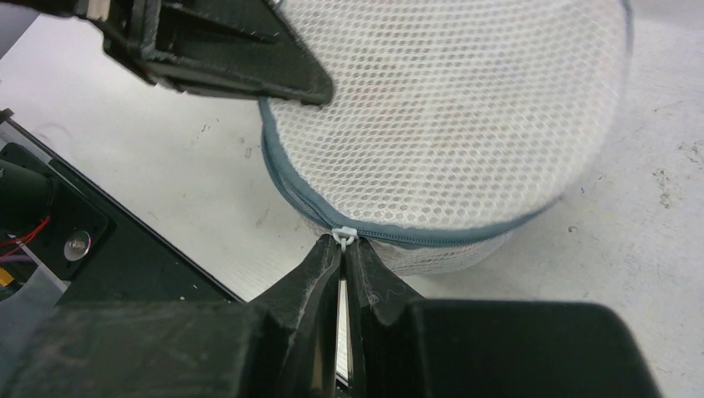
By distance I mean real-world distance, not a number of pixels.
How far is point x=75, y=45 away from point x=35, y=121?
0.112 meters
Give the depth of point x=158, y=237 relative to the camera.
0.337 meters
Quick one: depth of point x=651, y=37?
0.286 meters
